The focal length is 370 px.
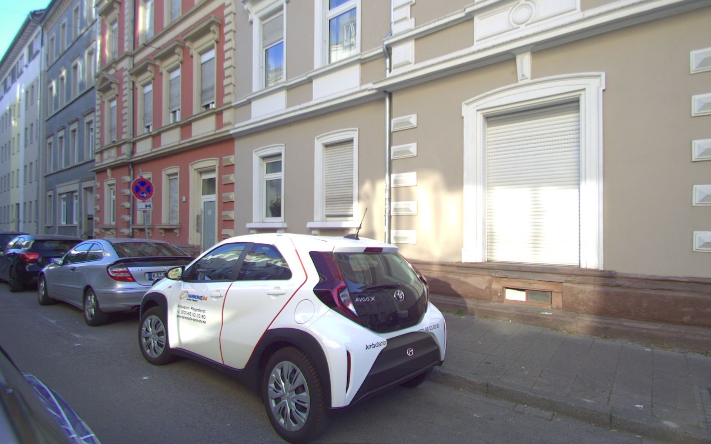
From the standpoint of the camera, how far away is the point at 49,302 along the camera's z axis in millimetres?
7542

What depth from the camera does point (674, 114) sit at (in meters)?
4.57

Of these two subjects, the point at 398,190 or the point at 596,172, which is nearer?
the point at 596,172

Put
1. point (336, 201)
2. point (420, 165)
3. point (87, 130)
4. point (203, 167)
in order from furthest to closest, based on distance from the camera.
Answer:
point (87, 130) → point (203, 167) → point (336, 201) → point (420, 165)

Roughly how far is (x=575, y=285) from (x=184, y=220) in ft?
38.3

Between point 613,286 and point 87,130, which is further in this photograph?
point 87,130

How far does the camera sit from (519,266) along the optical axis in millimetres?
5793

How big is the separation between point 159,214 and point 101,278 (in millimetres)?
8877

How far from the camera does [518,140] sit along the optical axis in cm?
601

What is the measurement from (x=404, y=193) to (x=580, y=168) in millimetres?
2830

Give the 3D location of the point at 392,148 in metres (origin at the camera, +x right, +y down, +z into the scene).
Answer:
(0.82, -1.36, 7.20)

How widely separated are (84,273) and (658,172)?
28.2 feet

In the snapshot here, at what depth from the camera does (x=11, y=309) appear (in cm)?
720

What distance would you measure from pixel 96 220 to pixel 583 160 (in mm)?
19525

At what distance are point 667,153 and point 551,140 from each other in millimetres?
1422

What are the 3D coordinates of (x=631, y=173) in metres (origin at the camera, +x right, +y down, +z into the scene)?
(3.68, -0.61, 4.83)

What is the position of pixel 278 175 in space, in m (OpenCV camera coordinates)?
(-1.92, -1.17, 9.95)

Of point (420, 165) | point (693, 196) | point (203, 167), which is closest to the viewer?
point (693, 196)

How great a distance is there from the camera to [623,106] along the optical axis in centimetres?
493

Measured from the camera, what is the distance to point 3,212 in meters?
33.2

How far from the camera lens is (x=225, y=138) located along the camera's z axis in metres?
11.1

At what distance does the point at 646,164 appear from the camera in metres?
4.75
